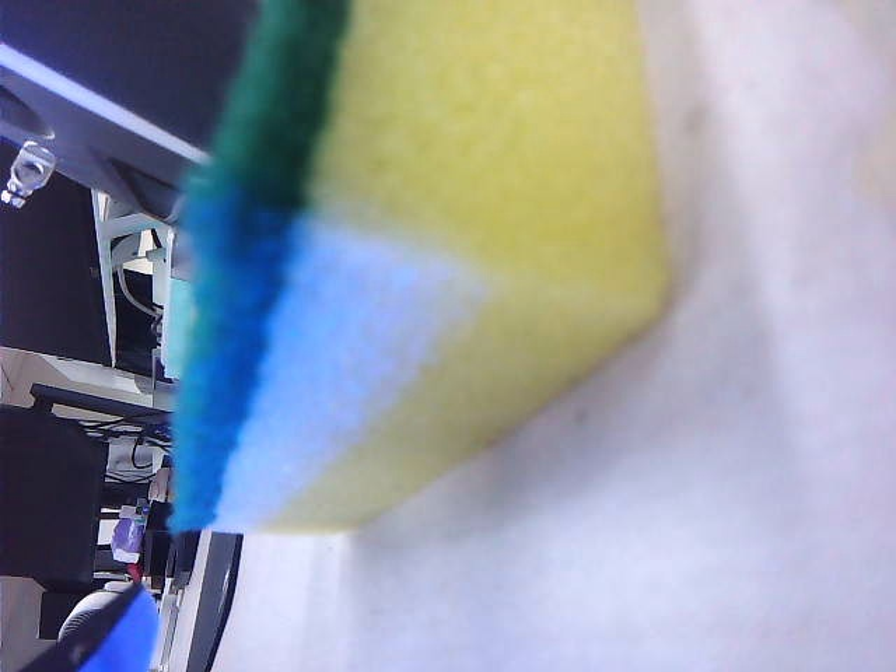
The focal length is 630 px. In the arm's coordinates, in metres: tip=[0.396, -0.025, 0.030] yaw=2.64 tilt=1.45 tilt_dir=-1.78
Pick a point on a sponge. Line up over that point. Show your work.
Sponge: at (462, 238)
Going straight down, the gripper lands at: (396, 581)
Offset right in the image ≈ 0.073 m
Offset up in the image ≈ -0.008 m (measured in the arm's xy plane; from this camera angle, the point appears above the landing spot)
Image right, in the arm's axes = (cos(yaw), sin(yaw)) = (cos(2.64), sin(2.64)) = (-0.877, 0.481)
Image up, in the arm's axes = (-sin(yaw), cos(yaw)) = (-0.481, -0.877)
Move = offset right · image right + offset up · image up = 0.073 · (-0.877, 0.481) + (-0.008) · (-0.481, -0.877) = (-0.060, 0.042) m
New position = tip + move = (0.396, -0.025) + (-0.060, 0.042) = (0.336, 0.017) m
Length of the move = √((-0.060)² + 0.042²) = 0.073 m
Lined up before moving (within 0.02 m)? 0.073 ≥ 0.02, so no
